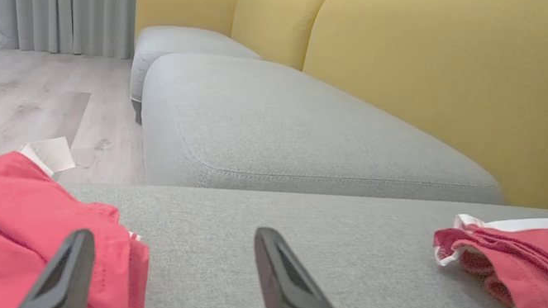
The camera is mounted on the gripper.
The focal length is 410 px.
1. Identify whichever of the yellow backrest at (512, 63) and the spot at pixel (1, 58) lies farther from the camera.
spot at pixel (1, 58)
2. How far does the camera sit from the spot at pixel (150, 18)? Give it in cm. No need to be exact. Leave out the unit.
283
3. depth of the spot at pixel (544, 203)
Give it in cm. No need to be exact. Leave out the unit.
76
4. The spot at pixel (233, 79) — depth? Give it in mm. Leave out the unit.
1075
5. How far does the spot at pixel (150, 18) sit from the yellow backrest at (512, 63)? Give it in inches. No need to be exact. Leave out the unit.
97
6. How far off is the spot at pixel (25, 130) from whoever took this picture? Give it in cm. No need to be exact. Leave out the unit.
145
